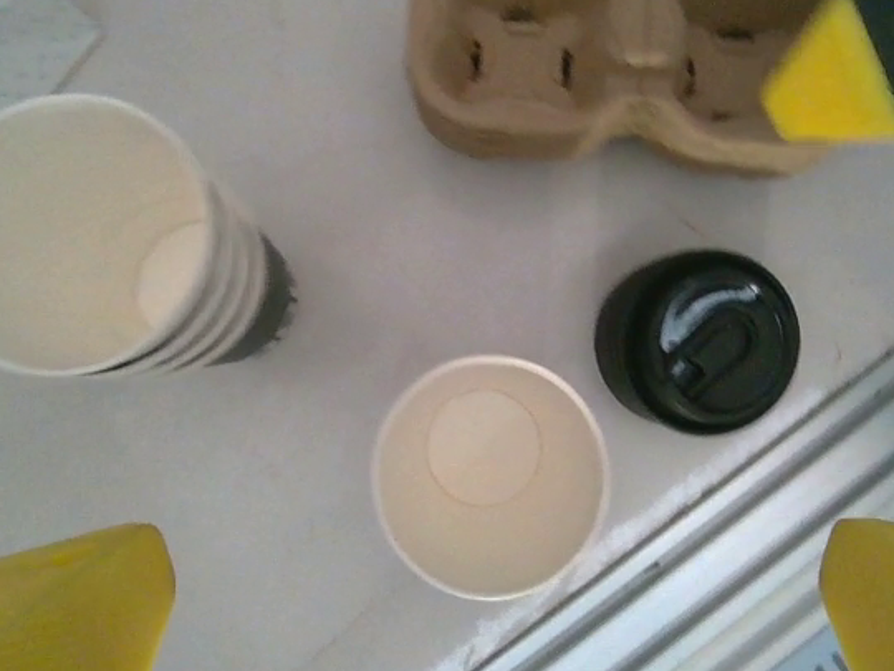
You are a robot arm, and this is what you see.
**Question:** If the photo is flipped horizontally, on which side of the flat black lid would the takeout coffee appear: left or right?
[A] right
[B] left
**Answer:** [A] right

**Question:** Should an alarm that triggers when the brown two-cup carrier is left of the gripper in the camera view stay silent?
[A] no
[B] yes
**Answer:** [B] yes

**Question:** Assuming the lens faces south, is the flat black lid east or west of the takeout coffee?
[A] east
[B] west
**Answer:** [B] west

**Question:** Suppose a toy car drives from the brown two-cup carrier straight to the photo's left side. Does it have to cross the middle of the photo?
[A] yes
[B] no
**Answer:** [A] yes

